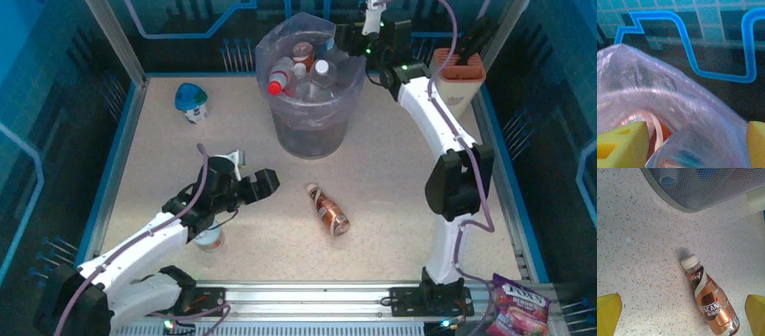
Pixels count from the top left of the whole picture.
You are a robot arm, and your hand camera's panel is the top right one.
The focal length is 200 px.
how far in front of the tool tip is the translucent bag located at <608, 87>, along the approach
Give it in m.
0.108 m from the fingertips.
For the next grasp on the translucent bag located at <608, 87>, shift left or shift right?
Left, judging by the image.
